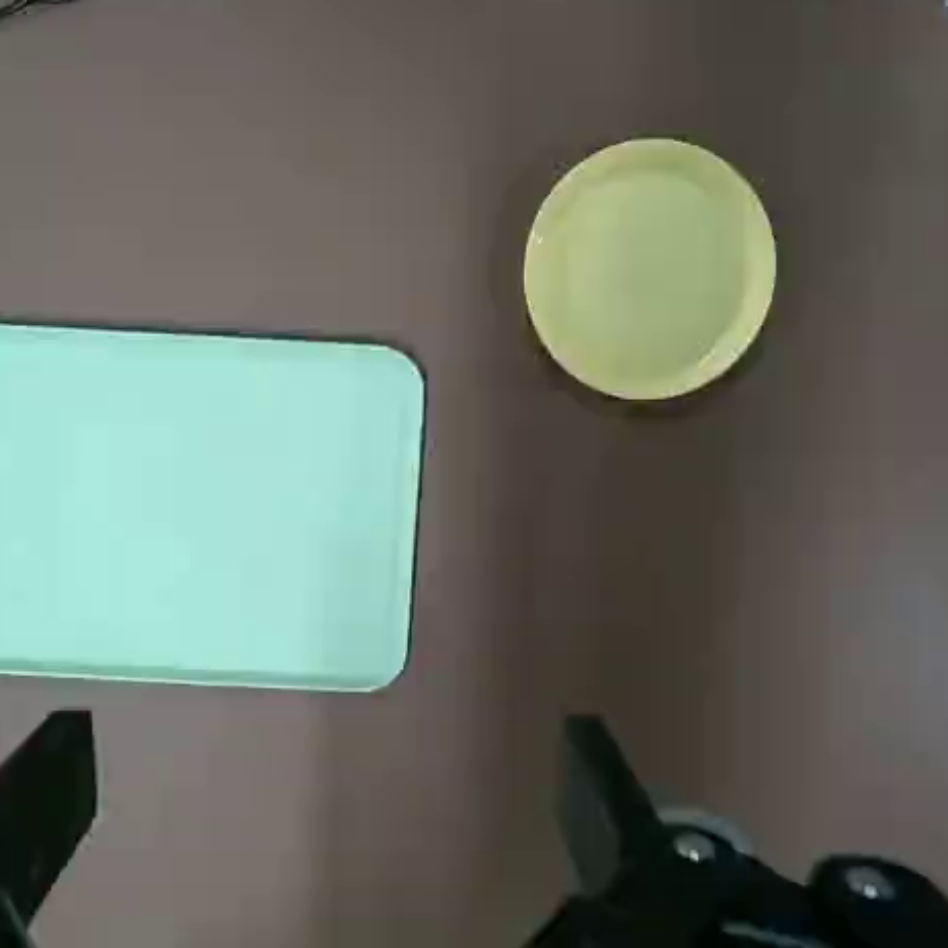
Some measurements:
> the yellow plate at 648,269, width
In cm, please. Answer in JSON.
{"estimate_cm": 19.1}
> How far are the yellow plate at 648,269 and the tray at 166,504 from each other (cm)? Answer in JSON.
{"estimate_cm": 40.3}
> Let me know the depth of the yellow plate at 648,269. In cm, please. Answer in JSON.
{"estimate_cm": 59.0}
